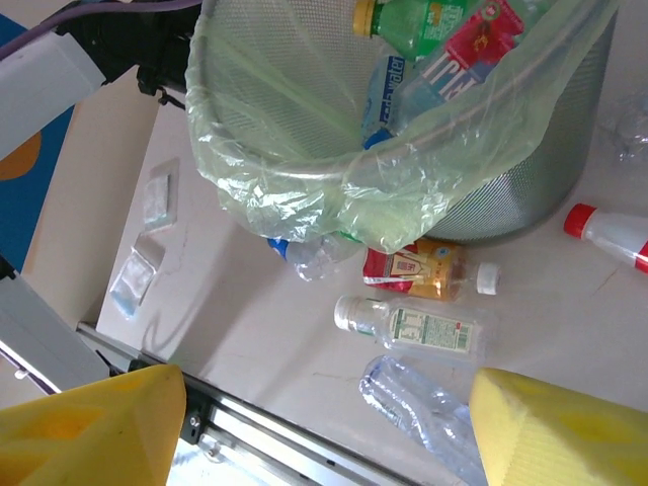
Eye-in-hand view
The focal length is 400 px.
To make space for a caption beside the red-labelled bottle at column 486, row 30, away from the red-capped bottle at column 608, row 231, should the image be padded on the right or left edge?
Answer: Left
If you cut the photo in half but wanted to keep the red-labelled bottle at column 486, row 30, which half would you throw away, left or right?
Answer: Left
If a spotlight sweeping sideways lit the red-capped bottle at column 608, row 231 first and then the orange-and-red-labelled bottle at column 420, row 271, which way was it moving, left or right?
Answer: Left
Gripper's leading side when heading for the orange-and-red-labelled bottle at column 420, row 271, camera view: right or left?
Answer: Right
